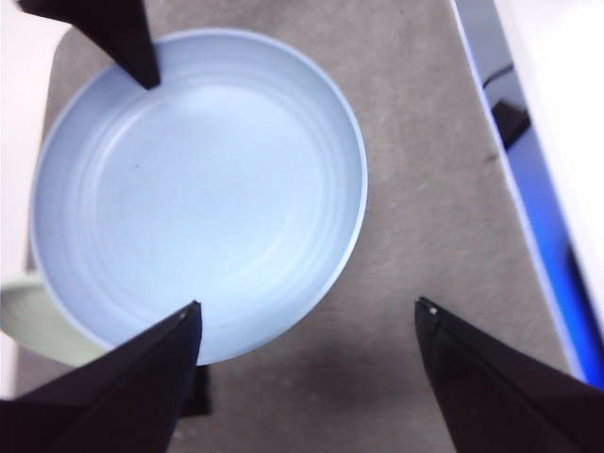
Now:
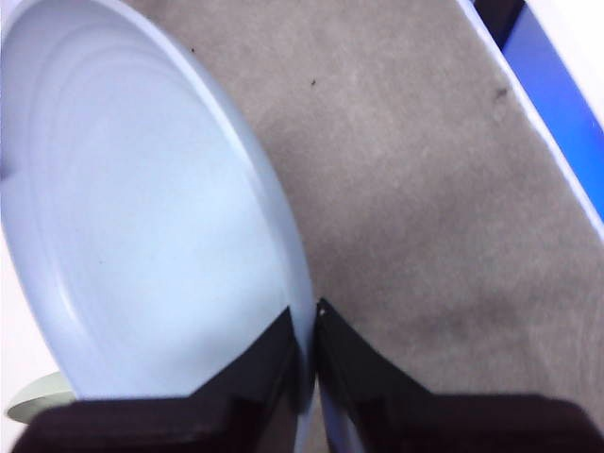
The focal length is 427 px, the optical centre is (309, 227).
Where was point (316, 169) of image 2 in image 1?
hidden
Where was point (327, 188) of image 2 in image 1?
hidden
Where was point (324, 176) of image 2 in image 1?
hidden
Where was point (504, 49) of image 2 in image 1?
[501, 129]
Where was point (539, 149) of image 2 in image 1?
[508, 204]
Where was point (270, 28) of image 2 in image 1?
[326, 66]
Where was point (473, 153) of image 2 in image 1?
[459, 196]
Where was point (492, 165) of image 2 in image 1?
[471, 208]
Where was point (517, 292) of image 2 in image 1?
[465, 308]
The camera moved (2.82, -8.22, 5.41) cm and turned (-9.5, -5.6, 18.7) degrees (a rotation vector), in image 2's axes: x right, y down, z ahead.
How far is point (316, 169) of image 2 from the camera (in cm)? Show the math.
Match in image 1: hidden, so can't triangulate
Estimated depth ≈ 38.1 cm
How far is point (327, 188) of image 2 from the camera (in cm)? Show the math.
Match in image 1: hidden, so can't triangulate
Estimated depth ≈ 37.4 cm
